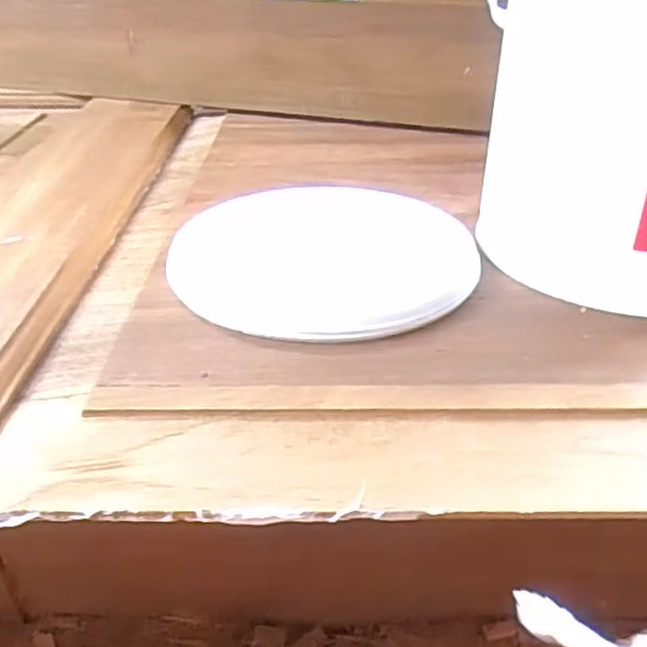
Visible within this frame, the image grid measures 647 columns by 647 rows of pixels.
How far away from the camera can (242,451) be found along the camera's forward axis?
0.263 m

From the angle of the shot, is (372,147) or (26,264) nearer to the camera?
(26,264)

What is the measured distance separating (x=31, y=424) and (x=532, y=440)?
0.676 ft

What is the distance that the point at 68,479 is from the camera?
0.833 feet

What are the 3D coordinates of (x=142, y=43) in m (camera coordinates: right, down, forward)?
(-0.178, -0.275, 0.657)

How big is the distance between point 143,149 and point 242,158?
0.086 meters

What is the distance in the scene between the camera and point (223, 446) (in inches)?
10.44

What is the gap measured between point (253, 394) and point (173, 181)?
299 mm

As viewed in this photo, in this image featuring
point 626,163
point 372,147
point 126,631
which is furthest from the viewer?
point 126,631

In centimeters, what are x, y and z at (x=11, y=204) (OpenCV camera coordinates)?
(-21.5, -8.2, 46.1)

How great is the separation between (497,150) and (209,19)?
0.365 meters

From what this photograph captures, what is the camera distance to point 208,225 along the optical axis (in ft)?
1.326

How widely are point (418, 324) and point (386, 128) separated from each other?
1.161 ft

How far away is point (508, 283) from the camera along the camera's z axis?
36.8cm

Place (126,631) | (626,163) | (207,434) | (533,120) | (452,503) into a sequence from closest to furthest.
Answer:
(452,503), (207,434), (626,163), (533,120), (126,631)

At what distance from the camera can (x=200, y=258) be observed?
37.7cm

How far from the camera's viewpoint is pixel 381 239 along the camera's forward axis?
0.394m

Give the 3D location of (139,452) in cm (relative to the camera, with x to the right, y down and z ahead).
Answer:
(-7.3, 5.1, 26.4)

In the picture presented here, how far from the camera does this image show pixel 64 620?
0.871 m

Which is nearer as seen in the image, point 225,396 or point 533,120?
point 225,396

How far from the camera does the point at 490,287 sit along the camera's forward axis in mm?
362

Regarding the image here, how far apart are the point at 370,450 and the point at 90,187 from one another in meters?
0.331

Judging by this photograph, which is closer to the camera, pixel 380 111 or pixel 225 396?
pixel 225 396
